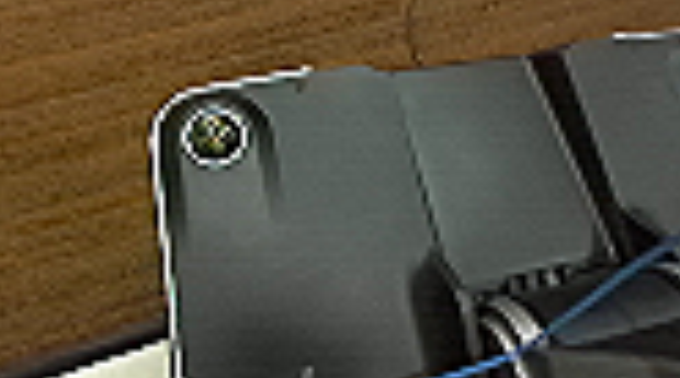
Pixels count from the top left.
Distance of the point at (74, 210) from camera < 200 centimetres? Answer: yes
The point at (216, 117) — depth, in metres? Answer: It's about 0.446 metres away.
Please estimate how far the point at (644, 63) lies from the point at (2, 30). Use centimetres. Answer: Looks like 82.5 centimetres.
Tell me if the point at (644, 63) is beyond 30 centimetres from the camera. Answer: yes
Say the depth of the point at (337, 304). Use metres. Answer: The point at (337, 304) sits about 0.426 metres away.
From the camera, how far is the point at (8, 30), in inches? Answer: About 28.2 inches from the camera.
